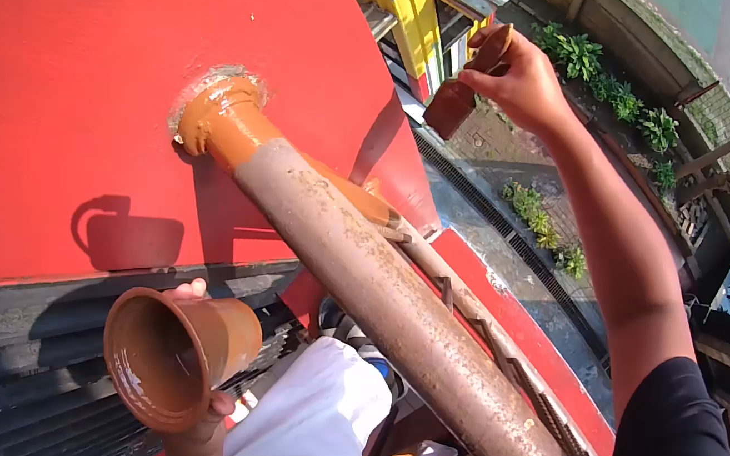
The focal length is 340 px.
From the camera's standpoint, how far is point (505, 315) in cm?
64.0

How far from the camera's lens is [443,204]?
5.661 metres

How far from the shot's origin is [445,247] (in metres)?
0.669

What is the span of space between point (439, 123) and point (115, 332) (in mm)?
413

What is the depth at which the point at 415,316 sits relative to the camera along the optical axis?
0.547 ft

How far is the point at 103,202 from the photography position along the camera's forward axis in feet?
0.647

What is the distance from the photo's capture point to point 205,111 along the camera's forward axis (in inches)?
7.68

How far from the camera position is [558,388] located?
59.1cm

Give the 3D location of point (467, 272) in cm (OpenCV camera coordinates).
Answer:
(20.4, 8.4, 65.4)

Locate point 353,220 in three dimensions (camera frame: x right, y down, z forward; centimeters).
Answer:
(-0.6, -0.4, 18.5)

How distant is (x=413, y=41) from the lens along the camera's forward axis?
3.748m

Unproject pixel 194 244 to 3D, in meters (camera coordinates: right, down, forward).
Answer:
(-0.189, 0.016, 0.349)

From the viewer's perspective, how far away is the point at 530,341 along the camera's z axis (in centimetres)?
62.4
